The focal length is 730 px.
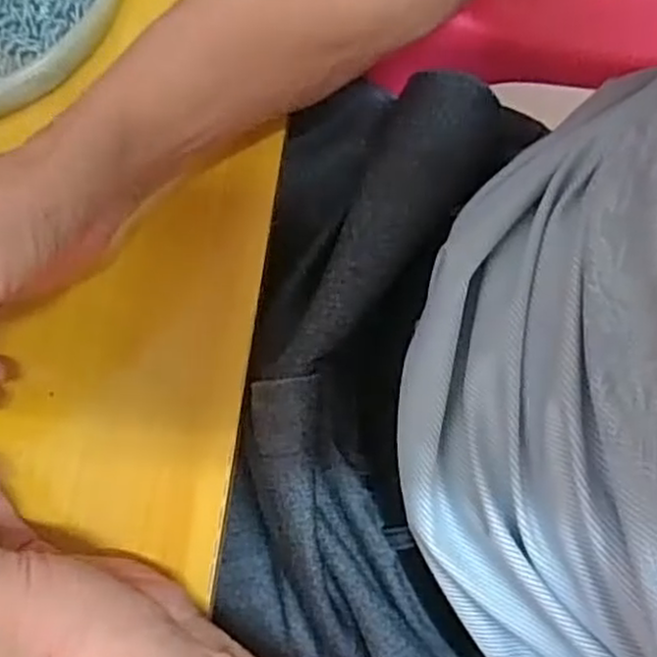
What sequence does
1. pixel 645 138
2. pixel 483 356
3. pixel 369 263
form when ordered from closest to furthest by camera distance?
1. pixel 645 138
2. pixel 483 356
3. pixel 369 263

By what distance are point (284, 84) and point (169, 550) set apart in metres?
0.217

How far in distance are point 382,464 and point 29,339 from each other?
0.602 feet

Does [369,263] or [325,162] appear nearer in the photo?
[369,263]

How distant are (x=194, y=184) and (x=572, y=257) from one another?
0.192m

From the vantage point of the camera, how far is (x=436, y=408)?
316 mm

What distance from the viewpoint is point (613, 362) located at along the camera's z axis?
0.256 metres

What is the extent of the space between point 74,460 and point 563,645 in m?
0.231

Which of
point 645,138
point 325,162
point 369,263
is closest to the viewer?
point 645,138

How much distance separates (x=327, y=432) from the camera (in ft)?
1.196

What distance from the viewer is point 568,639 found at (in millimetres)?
285

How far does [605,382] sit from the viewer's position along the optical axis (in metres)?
0.254

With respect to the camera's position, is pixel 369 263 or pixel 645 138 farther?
pixel 369 263

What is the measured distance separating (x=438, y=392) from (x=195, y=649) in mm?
143

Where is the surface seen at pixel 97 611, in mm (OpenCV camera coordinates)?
(-84, 104, 258)

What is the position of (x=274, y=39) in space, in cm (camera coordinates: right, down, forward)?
(-2.3, -12.2, 31.9)

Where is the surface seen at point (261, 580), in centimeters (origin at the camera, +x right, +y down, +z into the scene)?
(-3.6, 13.7, 38.6)

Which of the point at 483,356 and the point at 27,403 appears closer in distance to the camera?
the point at 483,356

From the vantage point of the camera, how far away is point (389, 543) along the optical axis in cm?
35.1

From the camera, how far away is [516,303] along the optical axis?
30.2cm

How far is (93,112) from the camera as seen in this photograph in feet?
0.964

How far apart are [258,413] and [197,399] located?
0.128ft

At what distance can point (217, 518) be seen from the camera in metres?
0.331
